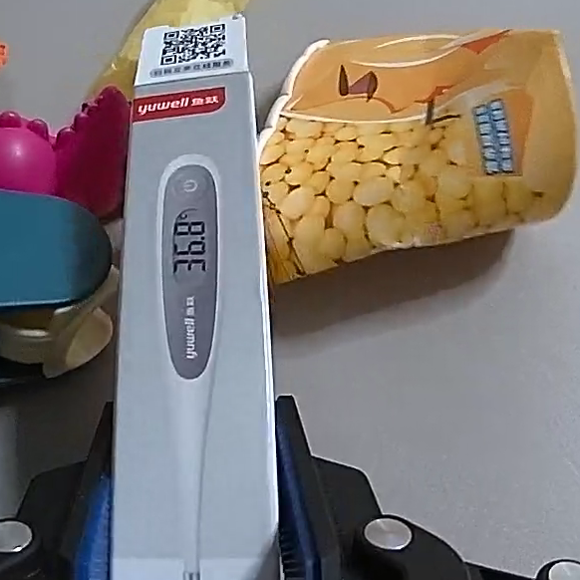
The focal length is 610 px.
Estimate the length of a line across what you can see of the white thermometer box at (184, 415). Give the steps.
True size ~ 2.5 cm
Edge pixels: (116, 415), (273, 415)
Apparent size = 273 - 116 = 157 px
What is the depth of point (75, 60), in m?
0.241
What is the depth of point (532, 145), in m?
0.118
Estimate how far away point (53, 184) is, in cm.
15.9
